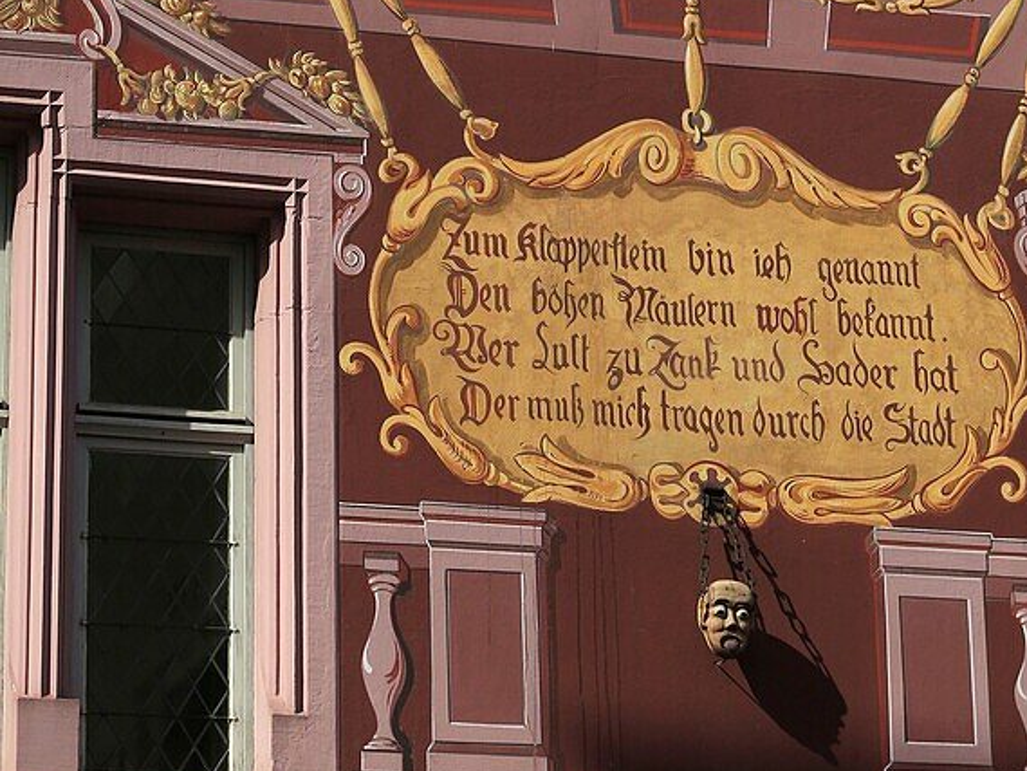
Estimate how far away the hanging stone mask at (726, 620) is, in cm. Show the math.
Edges: (726, 578), (726, 661)
Physical span ~ 22.0 cm
Span in the image = 661 - 578 = 83 px
Focal length ~ 5260 px
Depth = focal length * physical span / span in the image = 5260 * 22.0 / 83 = 1394.2 cm
